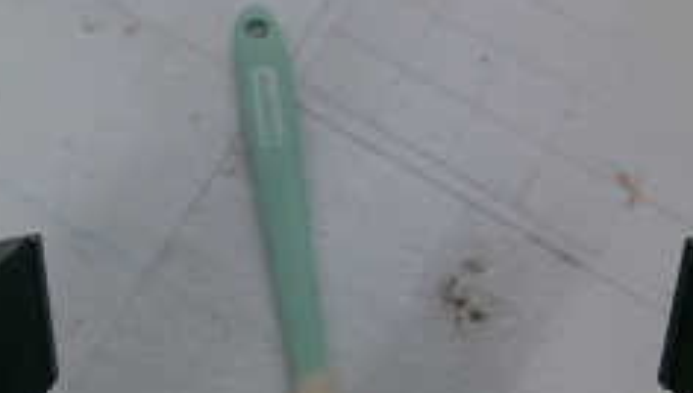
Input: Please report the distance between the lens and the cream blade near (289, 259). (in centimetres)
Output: 17.5
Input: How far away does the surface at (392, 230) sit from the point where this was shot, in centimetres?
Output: 17.9
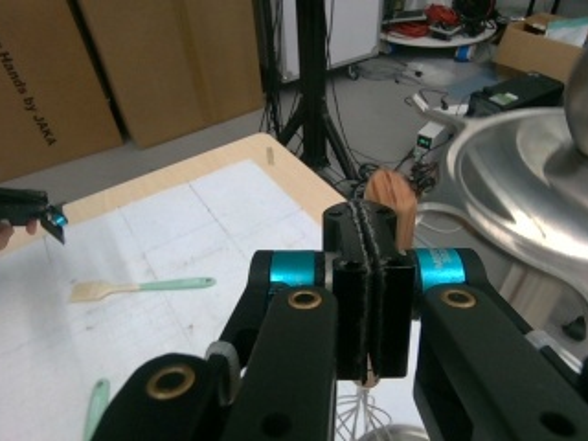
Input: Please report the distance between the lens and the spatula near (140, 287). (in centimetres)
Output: 58.7
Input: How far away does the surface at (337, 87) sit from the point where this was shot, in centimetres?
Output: 243.3
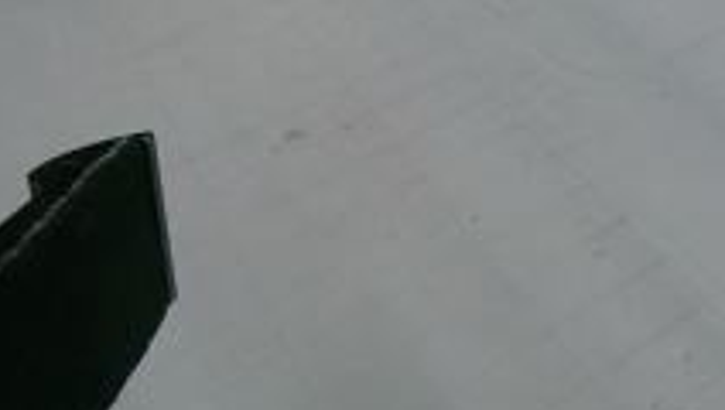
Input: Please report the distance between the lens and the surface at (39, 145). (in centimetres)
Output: 31.9
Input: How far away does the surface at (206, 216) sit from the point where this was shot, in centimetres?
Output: 28.1
